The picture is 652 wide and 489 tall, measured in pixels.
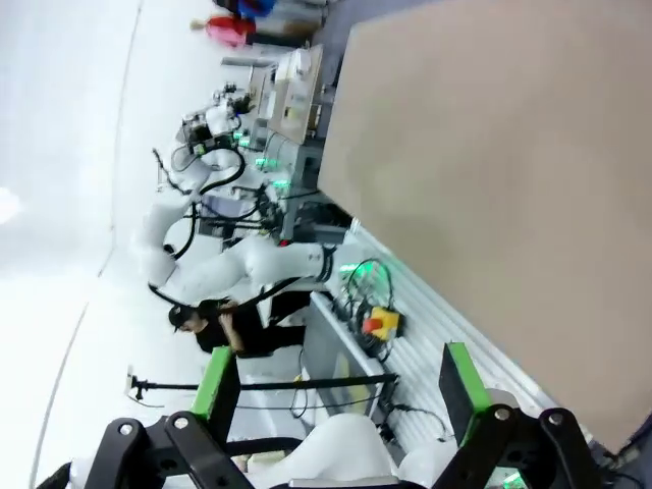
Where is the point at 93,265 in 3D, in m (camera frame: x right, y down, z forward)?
(-3.567, 0.214, 4.830)

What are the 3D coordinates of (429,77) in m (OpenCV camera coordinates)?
(0.218, -0.374, 0.717)

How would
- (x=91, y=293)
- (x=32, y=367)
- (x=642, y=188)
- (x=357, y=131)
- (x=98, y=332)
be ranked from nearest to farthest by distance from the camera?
(x=642, y=188)
(x=357, y=131)
(x=32, y=367)
(x=98, y=332)
(x=91, y=293)

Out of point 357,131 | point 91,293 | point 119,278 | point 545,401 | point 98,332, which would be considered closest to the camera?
point 545,401

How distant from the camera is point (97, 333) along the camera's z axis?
3.235 meters

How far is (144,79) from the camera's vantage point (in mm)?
4522

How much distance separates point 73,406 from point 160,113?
4.189 m

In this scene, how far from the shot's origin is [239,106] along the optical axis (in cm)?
216.1

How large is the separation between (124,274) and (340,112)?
4.544 m

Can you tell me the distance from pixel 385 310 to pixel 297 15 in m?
4.809

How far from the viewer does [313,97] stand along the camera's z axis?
200.6 centimetres

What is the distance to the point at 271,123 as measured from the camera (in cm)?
260.0

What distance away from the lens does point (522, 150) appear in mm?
494

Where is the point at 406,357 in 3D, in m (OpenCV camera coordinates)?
(0.216, 0.290, 0.969)

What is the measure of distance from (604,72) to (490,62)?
237 millimetres

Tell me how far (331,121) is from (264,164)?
5.626 feet

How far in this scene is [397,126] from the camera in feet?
2.734

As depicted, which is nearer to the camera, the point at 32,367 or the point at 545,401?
the point at 545,401

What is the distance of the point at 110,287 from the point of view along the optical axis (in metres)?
4.157

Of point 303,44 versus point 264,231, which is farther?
point 303,44

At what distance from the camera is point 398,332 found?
101.5 cm

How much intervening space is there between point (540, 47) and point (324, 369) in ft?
4.066

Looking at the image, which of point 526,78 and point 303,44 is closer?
point 526,78
